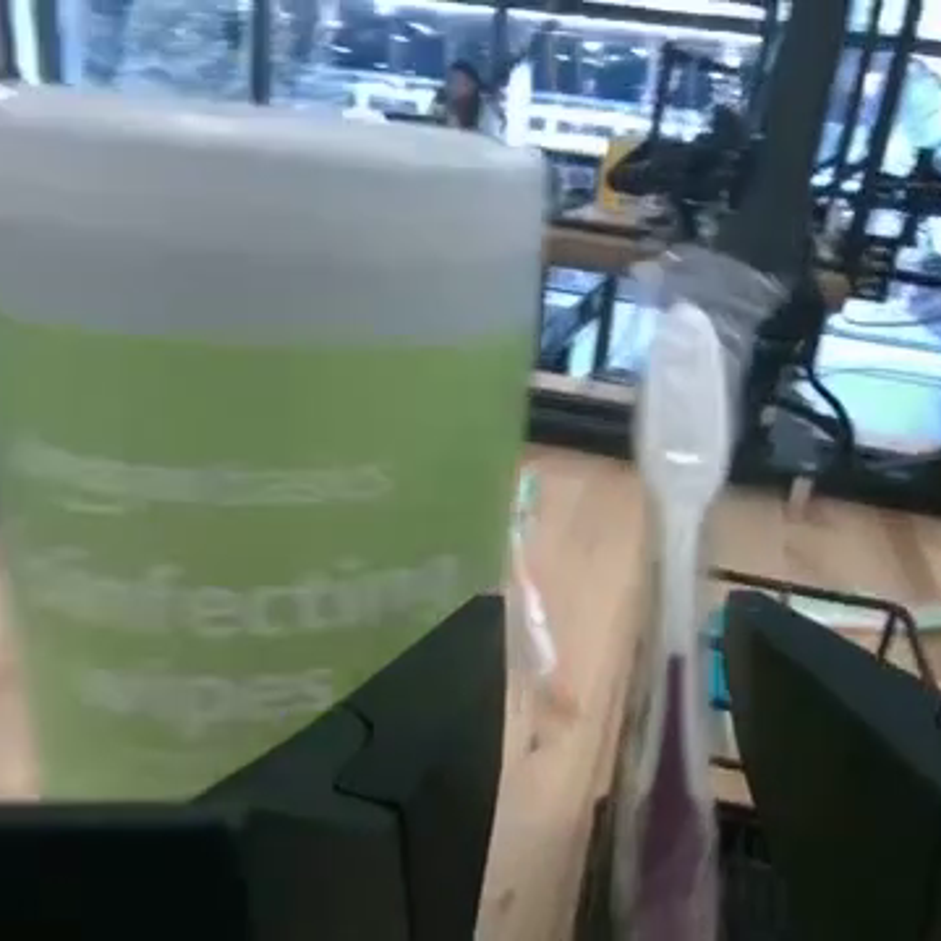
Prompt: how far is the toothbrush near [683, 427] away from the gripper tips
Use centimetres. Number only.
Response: 3.7

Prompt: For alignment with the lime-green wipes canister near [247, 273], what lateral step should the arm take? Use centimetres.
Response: left: 5.2

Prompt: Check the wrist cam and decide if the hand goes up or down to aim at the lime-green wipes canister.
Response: up

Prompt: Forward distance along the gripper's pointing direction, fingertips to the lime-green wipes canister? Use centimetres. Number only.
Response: 2.4

